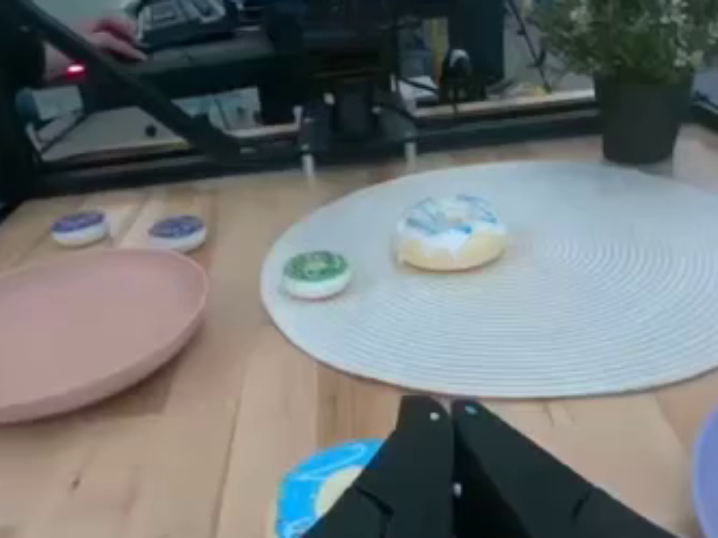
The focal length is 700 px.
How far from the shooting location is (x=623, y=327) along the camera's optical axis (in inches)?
16.24

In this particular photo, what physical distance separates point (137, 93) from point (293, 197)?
199 millimetres

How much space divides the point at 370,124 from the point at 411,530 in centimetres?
69.3

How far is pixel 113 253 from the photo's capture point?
54.5cm

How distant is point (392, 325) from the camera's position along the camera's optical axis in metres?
0.45

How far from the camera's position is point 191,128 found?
732 millimetres

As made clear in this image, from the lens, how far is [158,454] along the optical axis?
1.185ft

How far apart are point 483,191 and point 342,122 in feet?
0.60

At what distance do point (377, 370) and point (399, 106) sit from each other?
1.348 feet

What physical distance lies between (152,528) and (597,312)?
0.28 m

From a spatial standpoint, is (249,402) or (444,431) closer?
(444,431)

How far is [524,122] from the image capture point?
759 millimetres

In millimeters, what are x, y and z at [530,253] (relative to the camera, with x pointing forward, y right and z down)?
(514, 127, -11)

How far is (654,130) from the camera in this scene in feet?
2.09

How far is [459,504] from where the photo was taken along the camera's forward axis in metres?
0.09

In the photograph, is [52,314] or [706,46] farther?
[706,46]

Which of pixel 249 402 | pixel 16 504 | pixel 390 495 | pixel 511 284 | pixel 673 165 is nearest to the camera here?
pixel 390 495

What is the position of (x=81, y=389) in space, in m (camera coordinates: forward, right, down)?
(0.381, -0.151, 0.066)

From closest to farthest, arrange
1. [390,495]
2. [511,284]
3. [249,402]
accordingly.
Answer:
1. [390,495]
2. [249,402]
3. [511,284]

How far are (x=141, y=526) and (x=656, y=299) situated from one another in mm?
328

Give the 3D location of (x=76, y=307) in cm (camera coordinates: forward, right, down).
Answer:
(50.9, -20.3, 2.9)

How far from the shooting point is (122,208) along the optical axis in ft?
2.31

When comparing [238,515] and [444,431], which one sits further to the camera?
[238,515]
